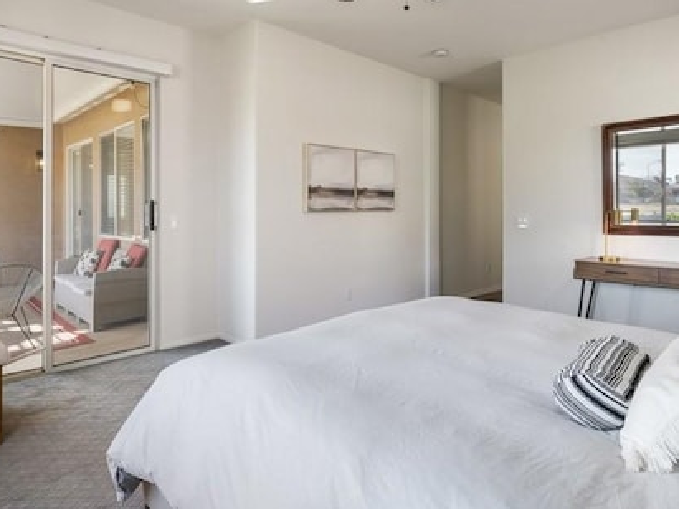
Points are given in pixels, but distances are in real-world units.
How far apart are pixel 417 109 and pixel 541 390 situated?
435cm

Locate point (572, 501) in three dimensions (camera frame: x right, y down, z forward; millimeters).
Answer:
(455, 476, 908)

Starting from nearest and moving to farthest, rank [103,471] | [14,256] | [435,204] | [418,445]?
1. [418,445]
2. [103,471]
3. [14,256]
4. [435,204]

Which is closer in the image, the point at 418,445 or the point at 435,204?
the point at 418,445

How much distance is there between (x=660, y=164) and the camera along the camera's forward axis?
357 centimetres

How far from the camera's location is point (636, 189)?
12.1ft

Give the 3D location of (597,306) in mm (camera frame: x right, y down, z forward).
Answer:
(2312, 450, 4018)

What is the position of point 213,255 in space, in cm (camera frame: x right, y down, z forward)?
(-116, -1, 423)

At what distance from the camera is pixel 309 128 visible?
13.5 feet

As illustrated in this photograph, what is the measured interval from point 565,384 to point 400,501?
1.85 feet

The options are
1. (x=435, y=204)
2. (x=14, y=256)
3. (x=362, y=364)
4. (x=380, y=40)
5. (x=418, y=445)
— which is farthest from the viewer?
(x=435, y=204)

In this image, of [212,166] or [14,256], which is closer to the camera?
[14,256]

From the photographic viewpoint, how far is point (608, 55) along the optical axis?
3.78m

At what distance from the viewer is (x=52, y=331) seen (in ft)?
11.3

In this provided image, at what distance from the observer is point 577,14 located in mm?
3380

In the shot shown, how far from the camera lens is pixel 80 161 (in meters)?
3.62

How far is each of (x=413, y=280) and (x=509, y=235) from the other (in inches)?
48.5

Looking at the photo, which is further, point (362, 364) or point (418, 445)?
point (362, 364)

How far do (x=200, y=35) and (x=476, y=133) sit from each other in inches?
154

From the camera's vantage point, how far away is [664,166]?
11.6ft

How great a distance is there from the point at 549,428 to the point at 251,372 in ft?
2.89

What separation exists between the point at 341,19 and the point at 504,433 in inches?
135

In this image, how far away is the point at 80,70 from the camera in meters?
3.46
